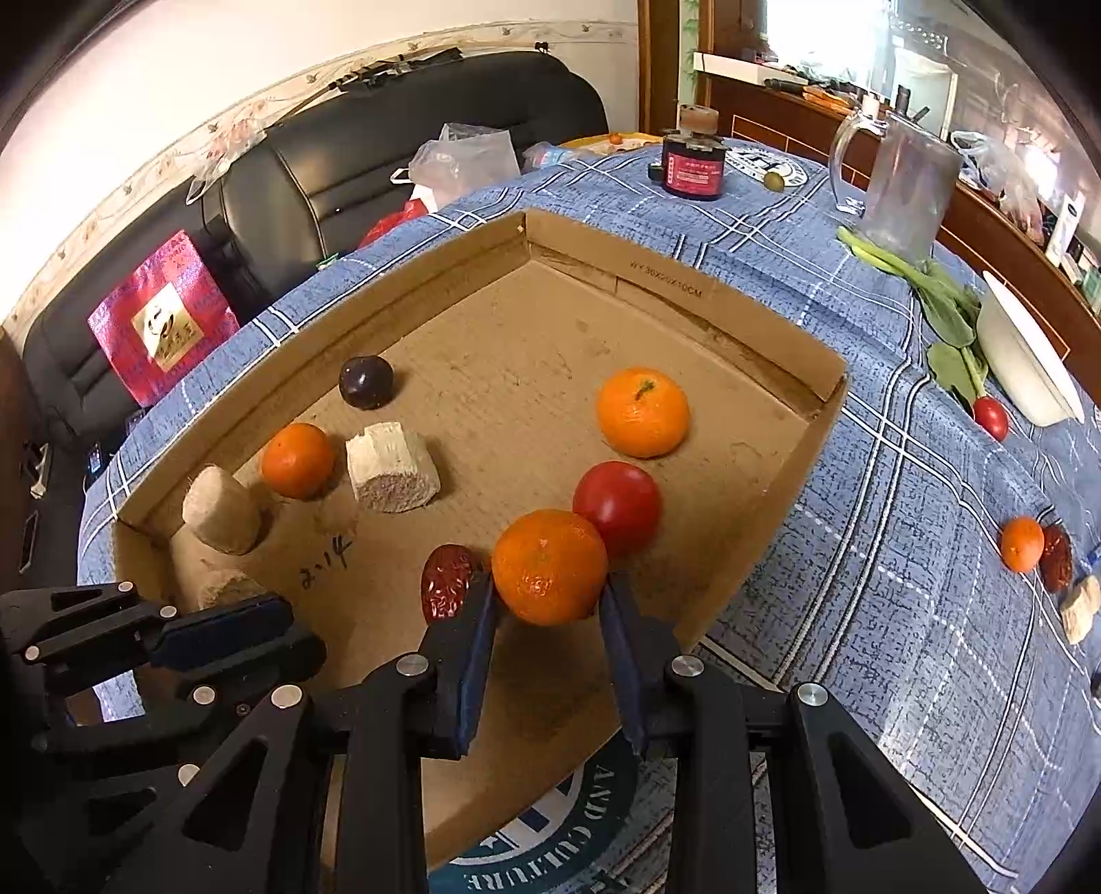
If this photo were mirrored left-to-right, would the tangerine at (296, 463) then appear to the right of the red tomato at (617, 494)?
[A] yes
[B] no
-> [A]
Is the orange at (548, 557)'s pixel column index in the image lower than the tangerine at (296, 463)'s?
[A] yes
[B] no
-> [B]
